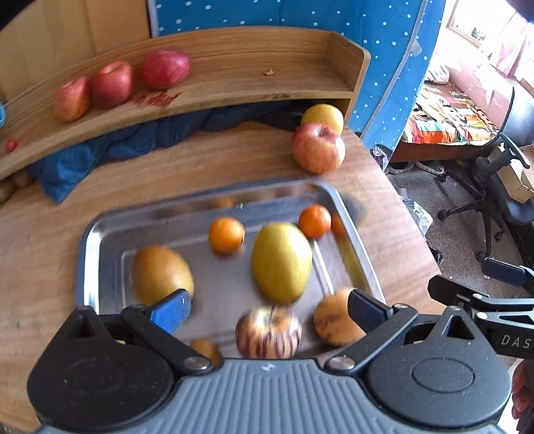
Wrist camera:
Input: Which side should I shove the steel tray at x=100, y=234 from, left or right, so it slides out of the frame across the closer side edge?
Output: Right
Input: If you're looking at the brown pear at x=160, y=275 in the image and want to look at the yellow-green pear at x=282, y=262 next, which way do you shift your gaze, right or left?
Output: Right
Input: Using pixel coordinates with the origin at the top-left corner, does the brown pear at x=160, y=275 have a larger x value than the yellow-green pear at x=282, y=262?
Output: No
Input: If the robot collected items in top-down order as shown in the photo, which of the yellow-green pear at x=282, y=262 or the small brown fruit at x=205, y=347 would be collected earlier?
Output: The yellow-green pear
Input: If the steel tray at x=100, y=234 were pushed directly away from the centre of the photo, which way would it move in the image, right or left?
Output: Left
